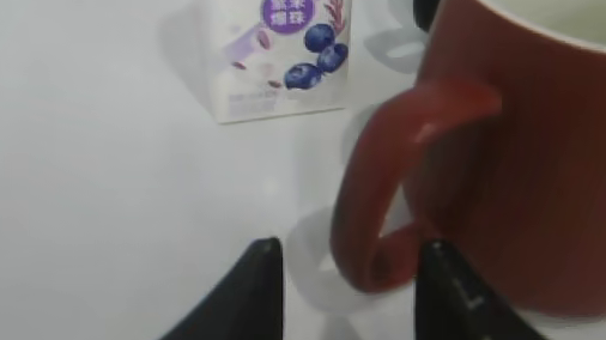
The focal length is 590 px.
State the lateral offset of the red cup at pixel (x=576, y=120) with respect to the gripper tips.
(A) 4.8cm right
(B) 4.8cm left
A

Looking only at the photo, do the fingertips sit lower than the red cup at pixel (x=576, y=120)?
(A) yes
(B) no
A

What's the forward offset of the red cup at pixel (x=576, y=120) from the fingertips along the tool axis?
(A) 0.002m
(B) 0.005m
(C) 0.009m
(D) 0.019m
D

